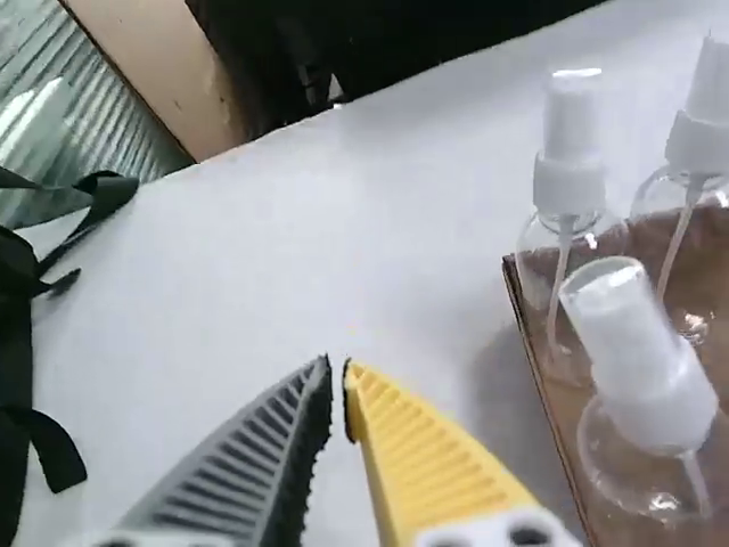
> Of the spot at pixel column 150, row 277 and the spot at pixel column 524, row 458, which one is farther from the camera?
spot at pixel column 150, row 277
> How much distance separates the camera from the spot at pixel column 150, row 438 (cm)? Round it. Leave out the unit.
31
> Could you estimate how far the spot at pixel column 557, row 45 is from the camera (cm)? Round it. Leave out the unit.
44
> What distance is the spot at pixel column 172, row 401 from the camera at (cm)? Round it. Leave out the unit.
32
> What's the camera depth reading for the spot at pixel column 268, row 131 (cm)? Round it. Leave out the unit.
138
> How far is the spot at pixel column 524, row 458 away from the spot at pixel column 150, row 438 (cm)? Round it. Leave out the unit.
21
